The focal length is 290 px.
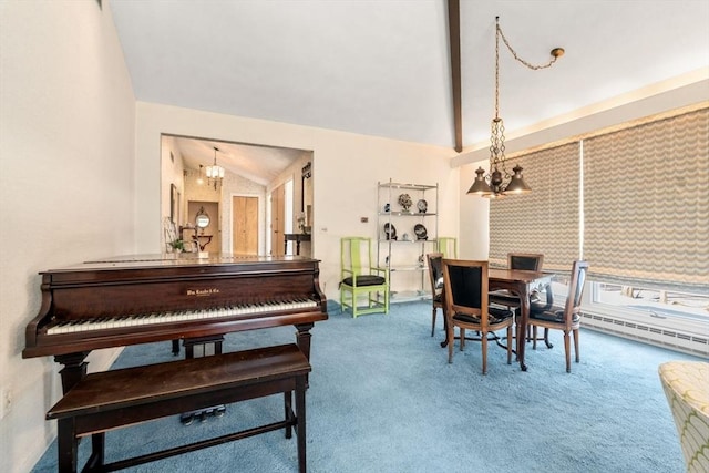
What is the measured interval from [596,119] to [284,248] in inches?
238

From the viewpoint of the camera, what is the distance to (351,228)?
4902 millimetres

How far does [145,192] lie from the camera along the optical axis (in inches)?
148

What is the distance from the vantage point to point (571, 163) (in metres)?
3.99

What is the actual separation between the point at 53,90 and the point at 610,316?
5419 millimetres

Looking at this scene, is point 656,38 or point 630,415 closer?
point 630,415

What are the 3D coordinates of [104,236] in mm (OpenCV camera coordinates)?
(-2113, 0, 2490)

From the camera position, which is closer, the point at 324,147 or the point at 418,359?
the point at 418,359

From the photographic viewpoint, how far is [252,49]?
3.22 m

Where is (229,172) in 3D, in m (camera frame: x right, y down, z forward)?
(-3.91, -2.01, 9.23)

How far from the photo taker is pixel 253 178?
9.33 metres

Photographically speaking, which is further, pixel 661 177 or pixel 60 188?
pixel 661 177

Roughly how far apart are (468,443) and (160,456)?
5.06 ft

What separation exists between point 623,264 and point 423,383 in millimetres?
2918

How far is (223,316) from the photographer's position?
156cm

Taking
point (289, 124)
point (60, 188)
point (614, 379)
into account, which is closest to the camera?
point (60, 188)

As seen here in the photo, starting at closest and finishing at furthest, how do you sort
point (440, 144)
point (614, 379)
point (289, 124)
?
point (614, 379) → point (289, 124) → point (440, 144)

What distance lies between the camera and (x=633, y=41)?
287 centimetres

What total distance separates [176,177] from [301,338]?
20.3 ft

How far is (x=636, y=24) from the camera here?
2717mm

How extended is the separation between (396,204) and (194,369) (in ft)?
14.2

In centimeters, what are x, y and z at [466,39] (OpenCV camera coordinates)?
(130, -228, 340)

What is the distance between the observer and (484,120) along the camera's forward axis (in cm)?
466
